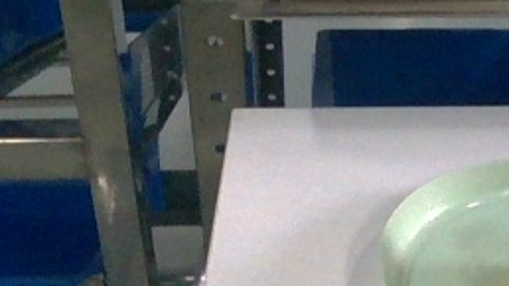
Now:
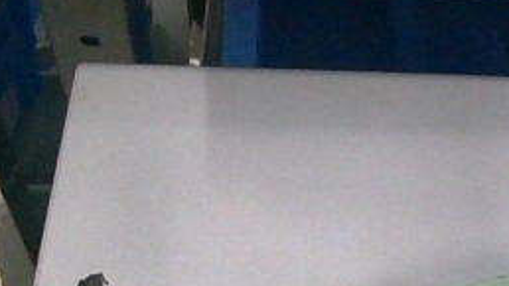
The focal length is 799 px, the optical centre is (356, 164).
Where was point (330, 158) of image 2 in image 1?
[390, 140]
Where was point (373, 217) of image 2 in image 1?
[419, 161]
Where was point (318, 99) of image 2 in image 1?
[380, 117]
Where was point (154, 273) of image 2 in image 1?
[289, 186]
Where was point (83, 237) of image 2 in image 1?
[246, 172]
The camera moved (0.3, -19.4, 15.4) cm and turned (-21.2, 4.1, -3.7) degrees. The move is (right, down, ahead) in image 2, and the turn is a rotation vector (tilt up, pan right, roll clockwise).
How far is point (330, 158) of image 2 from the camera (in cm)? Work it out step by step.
Match in image 1: (390, 140)
Lens distortion: small
Without the rotation = (390, 140) rotated by (21.2, -4.1, 3.7) degrees = (344, -173)
Shift in y = -173 - 158 = -331 px
Pixels from centre = -173 - 164 = -337 px
Depth = (focal length * move down - pixels from centre * move ahead) / shift = (799 * (-19.4) - (-337) * 15.4) / (-331) = (-15500.6 - (-5189.8)) / (-331) = -10310.8 / (-331) = 31.2 cm
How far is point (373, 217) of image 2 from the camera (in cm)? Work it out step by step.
Match in image 1: (419, 161)
Lens distortion: small
Without the rotation = (419, 161) rotated by (21.2, -4.1, 3.7) degrees = (374, -146)
Shift in y = -146 - 217 = -363 px
Pixels from centre = -146 - 164 = -310 px
Depth = (focal length * move down - pixels from centre * move ahead) / shift = (799 * (-19.4) - (-310) * 15.4) / (-363) = (-15500.6 - (-4774)) / (-363) = -10726.6 / (-363) = 29.5 cm
